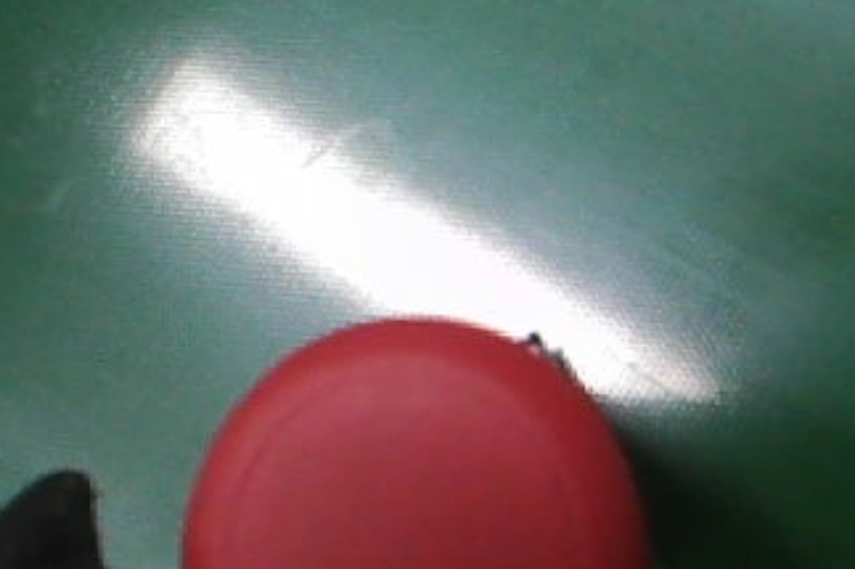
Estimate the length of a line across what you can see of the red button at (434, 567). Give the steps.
Real span ≈ 4.0 cm
Opposite edges: (183, 567), (647, 567)
Span in the image = 647 - 183 = 464 px
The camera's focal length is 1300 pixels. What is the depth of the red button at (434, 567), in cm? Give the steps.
Depth = focal length * real span / span in the image = 1300 * 4.0 / 464 = 11.2 cm
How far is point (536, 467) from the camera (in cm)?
11.1
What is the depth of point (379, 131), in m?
0.187
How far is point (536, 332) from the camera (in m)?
0.178
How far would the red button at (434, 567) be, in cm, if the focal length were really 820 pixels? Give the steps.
Depth = focal length * real span / span in the image = 820 * 4.0 / 464 = 7.1 cm
